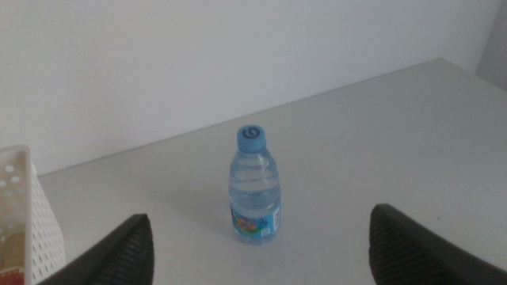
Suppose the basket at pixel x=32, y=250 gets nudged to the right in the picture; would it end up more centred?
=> yes
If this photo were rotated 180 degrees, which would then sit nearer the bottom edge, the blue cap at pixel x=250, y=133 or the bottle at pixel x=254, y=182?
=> the blue cap
